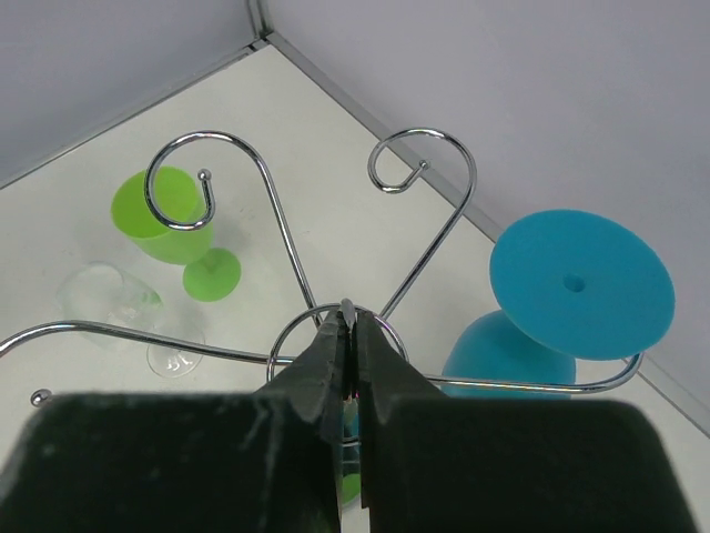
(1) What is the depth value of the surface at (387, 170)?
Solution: About 63 centimeters
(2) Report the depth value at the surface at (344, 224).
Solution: About 59 centimeters
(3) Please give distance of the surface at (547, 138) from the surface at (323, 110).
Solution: About 36 centimeters
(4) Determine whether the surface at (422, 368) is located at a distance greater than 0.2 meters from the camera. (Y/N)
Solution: Y
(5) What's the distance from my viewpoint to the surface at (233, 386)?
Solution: About 50 centimeters
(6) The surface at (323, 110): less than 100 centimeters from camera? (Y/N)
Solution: Y
